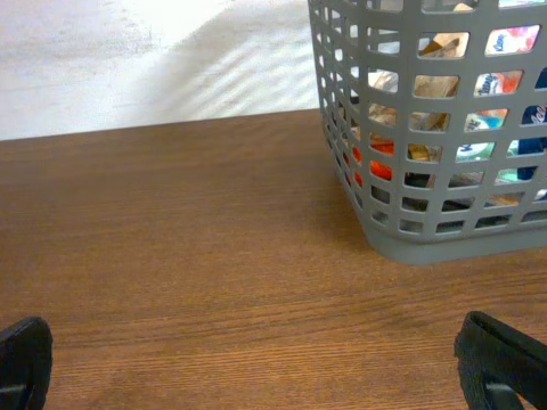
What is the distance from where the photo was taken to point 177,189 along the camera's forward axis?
1.478ft

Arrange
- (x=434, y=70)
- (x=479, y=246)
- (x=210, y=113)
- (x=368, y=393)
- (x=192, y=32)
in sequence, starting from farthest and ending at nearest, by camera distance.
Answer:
(x=210, y=113)
(x=192, y=32)
(x=479, y=246)
(x=368, y=393)
(x=434, y=70)

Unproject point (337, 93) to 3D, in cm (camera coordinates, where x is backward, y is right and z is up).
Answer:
(-31.9, 5.5, 9.6)

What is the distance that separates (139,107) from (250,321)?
0.436m

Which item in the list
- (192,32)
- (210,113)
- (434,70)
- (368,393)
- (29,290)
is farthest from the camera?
(210,113)

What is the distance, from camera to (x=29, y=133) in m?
0.604

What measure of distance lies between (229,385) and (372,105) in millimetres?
221

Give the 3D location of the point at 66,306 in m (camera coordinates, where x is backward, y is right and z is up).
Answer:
(-0.316, -0.179, -0.088)

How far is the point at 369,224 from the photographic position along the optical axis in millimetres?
329

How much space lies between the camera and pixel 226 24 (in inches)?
20.64

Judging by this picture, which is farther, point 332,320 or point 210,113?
point 210,113

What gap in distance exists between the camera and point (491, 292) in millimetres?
293

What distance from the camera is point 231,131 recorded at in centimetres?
56.7

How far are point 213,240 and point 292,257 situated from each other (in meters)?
0.083

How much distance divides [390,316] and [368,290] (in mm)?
28

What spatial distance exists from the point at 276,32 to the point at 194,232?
1.078ft

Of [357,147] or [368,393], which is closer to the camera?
[368,393]

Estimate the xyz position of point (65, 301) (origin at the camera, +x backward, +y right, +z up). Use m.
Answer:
(-0.322, -0.183, -0.085)

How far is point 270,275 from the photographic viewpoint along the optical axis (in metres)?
0.327

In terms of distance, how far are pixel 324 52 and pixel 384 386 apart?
281 mm

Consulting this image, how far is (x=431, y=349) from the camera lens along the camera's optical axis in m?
0.259

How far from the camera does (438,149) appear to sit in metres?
0.248

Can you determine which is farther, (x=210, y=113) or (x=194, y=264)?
(x=210, y=113)
